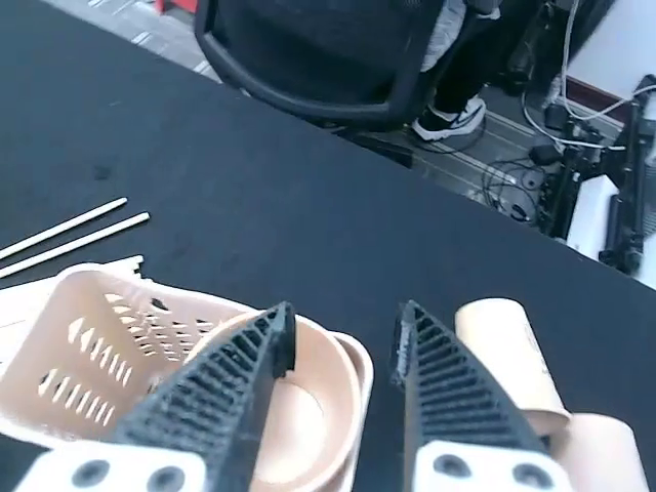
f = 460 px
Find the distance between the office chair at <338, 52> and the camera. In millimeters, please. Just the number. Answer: 822
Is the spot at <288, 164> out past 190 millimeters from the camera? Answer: yep
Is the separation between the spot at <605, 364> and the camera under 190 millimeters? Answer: nope
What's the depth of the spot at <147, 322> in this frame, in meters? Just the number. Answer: 0.270
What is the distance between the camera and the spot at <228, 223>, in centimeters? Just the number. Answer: 41.6
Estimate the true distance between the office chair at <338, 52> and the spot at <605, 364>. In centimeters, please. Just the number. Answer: 64.6
